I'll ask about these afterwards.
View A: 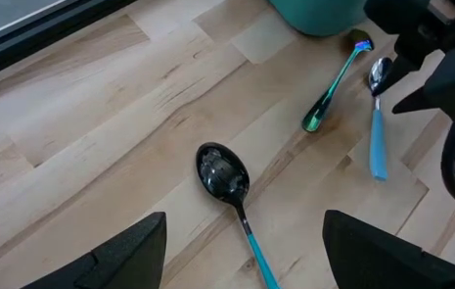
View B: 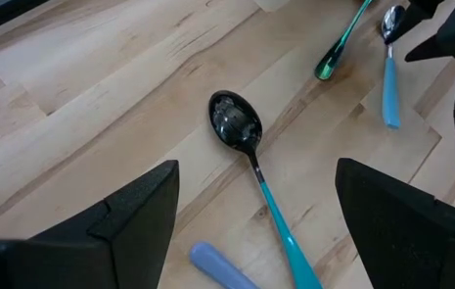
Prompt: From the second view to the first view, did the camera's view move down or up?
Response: up

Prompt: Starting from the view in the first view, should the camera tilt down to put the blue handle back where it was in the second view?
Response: yes

